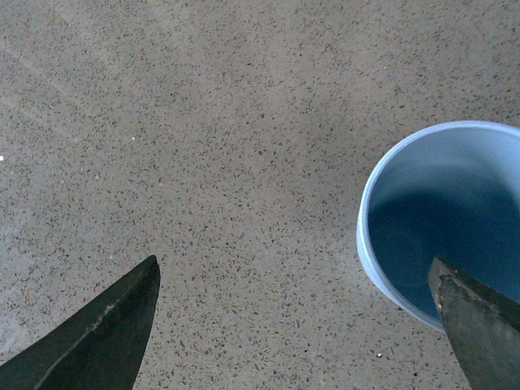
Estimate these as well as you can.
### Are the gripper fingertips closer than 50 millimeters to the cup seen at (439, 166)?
no

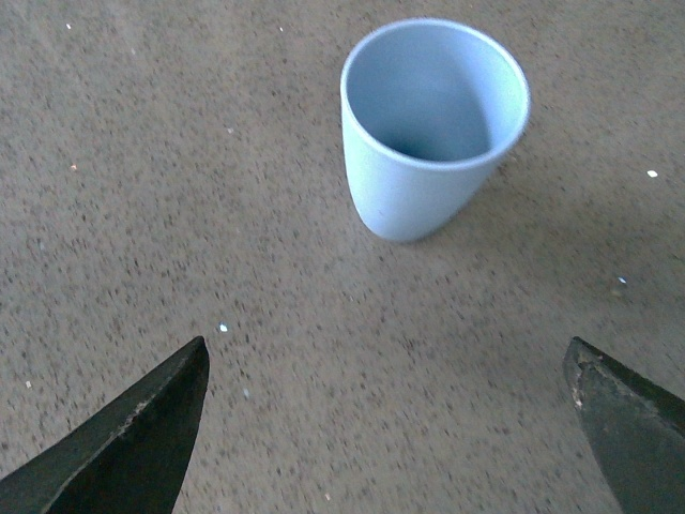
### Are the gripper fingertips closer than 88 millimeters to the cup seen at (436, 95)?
no

